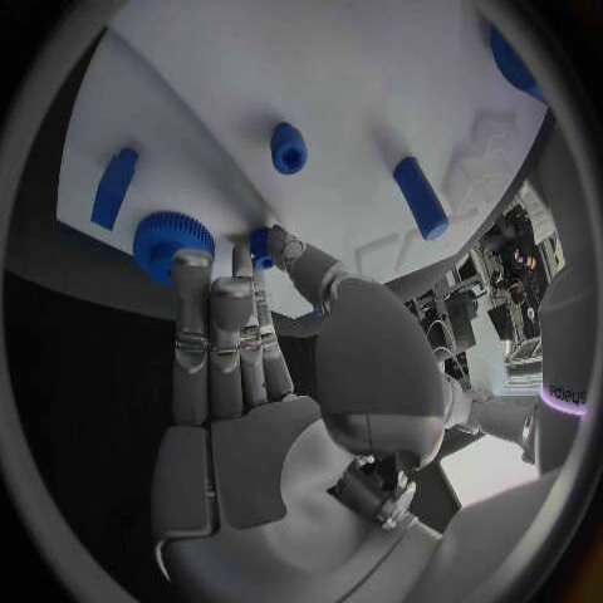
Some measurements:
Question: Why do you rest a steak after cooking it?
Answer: So it keeps more of its juices

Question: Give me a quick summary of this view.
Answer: A grey robotic hand is reaching toward several blue plastic parts on a white surface, with cluttered equipment off to the right.

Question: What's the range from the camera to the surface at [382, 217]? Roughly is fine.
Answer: 13 cm

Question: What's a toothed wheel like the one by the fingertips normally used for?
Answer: Transmitting rotation between meshing parts

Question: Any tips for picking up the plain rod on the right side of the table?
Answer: Pinch it across its sides so it doesn't roll

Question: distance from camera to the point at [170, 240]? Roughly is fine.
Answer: 9 cm

